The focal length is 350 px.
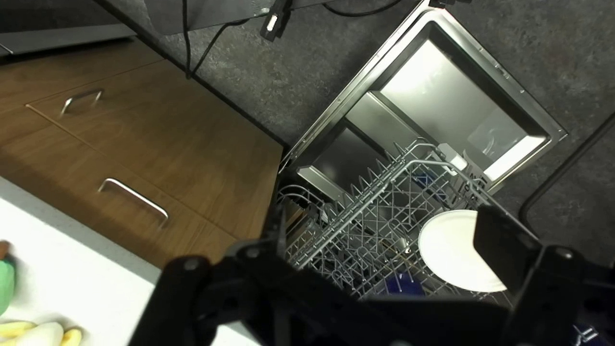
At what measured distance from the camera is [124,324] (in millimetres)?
485

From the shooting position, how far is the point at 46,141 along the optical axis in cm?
53.8

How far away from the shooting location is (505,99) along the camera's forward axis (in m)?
1.010

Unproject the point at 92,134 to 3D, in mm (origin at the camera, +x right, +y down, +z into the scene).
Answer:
(-380, -69, 617)

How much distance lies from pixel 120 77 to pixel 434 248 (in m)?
0.798

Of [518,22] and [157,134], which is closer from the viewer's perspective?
[157,134]

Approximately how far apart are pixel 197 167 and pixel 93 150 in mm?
208

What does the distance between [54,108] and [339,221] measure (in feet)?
1.739

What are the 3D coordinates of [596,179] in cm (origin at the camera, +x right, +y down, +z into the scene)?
(109.1, 2.1, 133.7)

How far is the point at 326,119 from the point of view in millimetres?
1056

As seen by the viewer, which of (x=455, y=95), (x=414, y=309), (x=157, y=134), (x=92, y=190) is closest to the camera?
(x=414, y=309)

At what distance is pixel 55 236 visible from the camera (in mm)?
427

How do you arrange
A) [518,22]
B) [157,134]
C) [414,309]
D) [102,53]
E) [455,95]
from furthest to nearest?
1. [518,22]
2. [455,95]
3. [102,53]
4. [157,134]
5. [414,309]

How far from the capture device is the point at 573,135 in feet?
4.180

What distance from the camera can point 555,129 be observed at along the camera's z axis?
1.022 meters

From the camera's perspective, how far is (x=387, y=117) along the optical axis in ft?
3.469

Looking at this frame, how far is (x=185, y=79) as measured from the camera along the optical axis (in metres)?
1.092

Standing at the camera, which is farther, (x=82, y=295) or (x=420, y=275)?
(x=420, y=275)

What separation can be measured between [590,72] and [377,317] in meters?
1.483

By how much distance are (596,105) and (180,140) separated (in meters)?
1.365

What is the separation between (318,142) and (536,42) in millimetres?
782

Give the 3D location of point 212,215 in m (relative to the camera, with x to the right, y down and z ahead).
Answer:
(-0.183, 0.078, 0.670)
